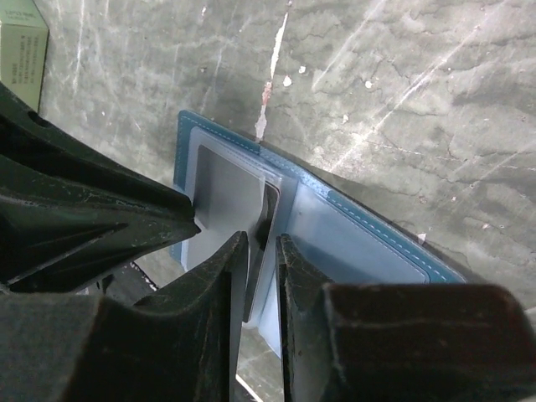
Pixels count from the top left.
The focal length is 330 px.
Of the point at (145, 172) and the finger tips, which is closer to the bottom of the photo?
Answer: the finger tips
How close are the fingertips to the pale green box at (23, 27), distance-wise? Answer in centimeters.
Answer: approx. 26.6 centimeters
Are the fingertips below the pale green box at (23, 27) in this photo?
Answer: yes
